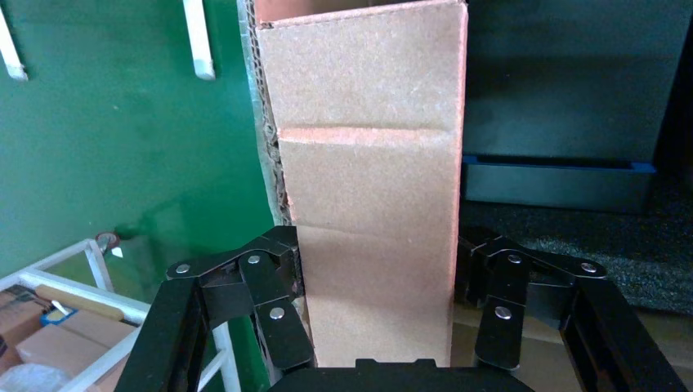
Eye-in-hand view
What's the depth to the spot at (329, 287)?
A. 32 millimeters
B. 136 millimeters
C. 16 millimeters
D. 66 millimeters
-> B. 136 millimeters
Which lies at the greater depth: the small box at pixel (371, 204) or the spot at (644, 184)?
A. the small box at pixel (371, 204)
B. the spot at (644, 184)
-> B. the spot at (644, 184)
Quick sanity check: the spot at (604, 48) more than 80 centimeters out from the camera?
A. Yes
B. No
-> B. No
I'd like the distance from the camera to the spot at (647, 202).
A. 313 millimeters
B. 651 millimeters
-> A. 313 millimeters
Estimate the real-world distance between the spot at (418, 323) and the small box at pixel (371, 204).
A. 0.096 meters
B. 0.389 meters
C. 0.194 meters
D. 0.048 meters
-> D. 0.048 meters
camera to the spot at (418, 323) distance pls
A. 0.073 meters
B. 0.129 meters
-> B. 0.129 meters
